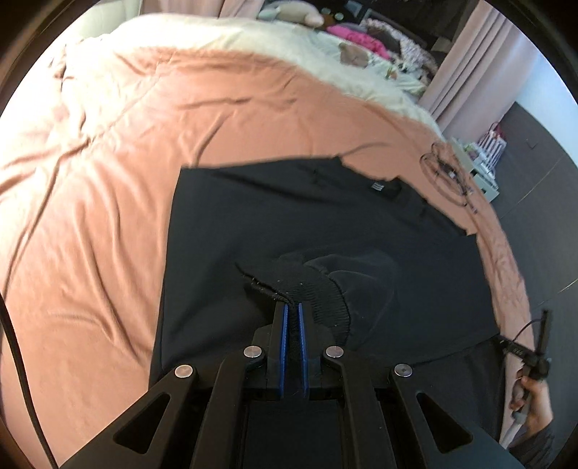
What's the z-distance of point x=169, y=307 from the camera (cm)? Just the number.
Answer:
17.2
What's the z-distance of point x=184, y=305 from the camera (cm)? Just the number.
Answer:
17.6
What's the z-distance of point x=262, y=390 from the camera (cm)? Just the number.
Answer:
6.5
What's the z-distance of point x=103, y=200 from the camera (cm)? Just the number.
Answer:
20.6
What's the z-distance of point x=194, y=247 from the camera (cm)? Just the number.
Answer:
20.9
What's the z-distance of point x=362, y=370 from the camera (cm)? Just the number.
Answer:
6.7
